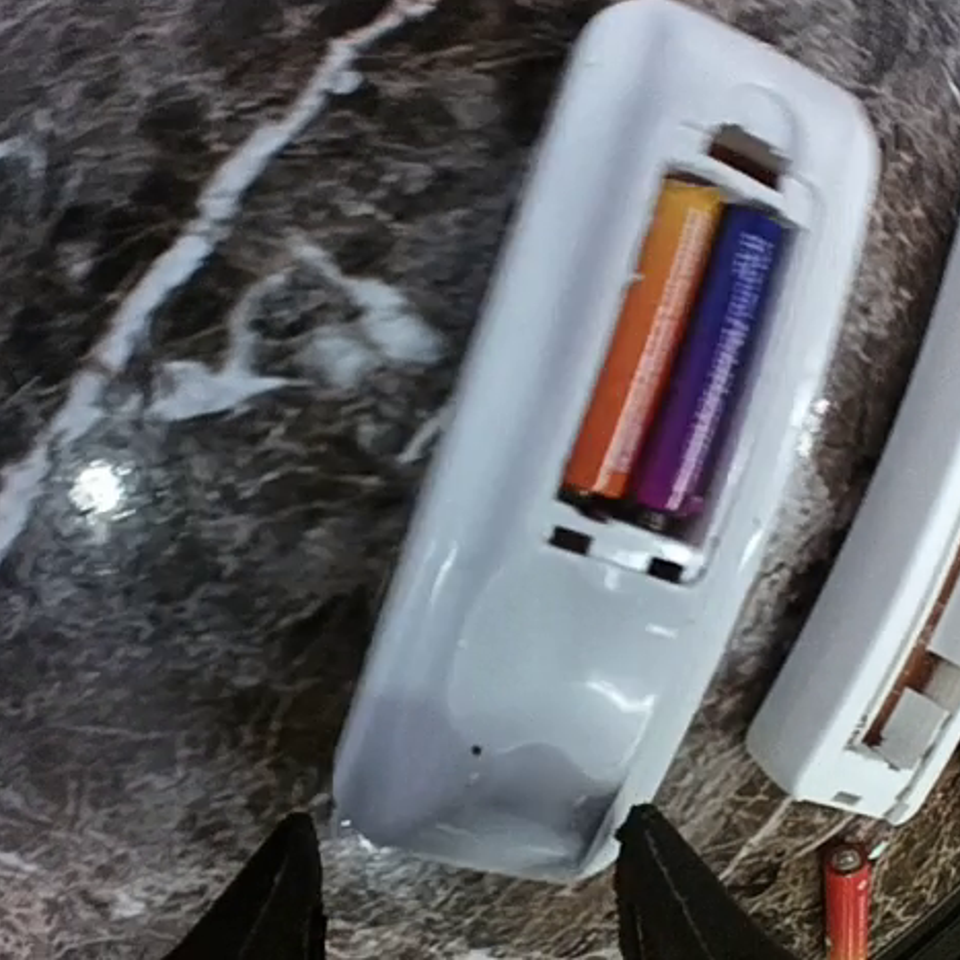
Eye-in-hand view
If this photo were mirrored left to right, would the orange-red battery seen at (845, 858) end up on the right half?
=> no
For the longest reach from an image edge to the orange battery seen at (675, 249), should the arm enter from the left or right edge?
=> left
In image terms, which way, left or right, should the gripper shift to go from the orange-red battery seen at (845, 858) over to the orange battery seen at (675, 249)?
=> left
